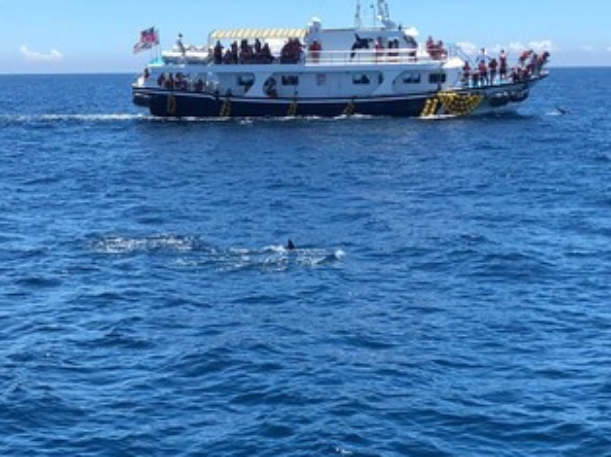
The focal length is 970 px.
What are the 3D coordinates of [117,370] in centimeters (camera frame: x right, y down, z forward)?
(-531, 402, 2740)

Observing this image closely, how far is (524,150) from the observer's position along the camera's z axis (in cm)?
7875

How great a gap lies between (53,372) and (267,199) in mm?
29130

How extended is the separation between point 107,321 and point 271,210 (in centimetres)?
2098

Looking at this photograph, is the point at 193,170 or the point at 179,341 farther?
the point at 193,170

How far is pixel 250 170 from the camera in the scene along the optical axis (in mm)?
68084

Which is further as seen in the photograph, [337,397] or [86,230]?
[86,230]

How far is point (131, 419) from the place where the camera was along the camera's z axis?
2372 centimetres

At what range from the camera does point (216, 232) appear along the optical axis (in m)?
46.7

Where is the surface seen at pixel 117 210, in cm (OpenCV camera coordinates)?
(-1034, -94, 5376)

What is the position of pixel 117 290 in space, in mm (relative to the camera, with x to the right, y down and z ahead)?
(-6924, 2307, 35876)

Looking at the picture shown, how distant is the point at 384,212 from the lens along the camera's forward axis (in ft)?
170

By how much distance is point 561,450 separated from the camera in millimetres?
21447

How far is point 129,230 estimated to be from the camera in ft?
157

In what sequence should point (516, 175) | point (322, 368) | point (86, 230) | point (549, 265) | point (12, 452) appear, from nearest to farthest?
point (12, 452)
point (322, 368)
point (549, 265)
point (86, 230)
point (516, 175)

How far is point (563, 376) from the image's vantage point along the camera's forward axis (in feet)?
85.5

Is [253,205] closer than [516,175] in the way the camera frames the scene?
Yes

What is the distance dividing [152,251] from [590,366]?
21.4 meters

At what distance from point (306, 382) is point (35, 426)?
7204mm

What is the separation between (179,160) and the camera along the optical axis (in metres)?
74.6

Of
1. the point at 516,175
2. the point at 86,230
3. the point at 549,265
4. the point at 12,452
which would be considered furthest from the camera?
the point at 516,175

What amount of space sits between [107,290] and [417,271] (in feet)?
39.3

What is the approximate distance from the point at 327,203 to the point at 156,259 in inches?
642
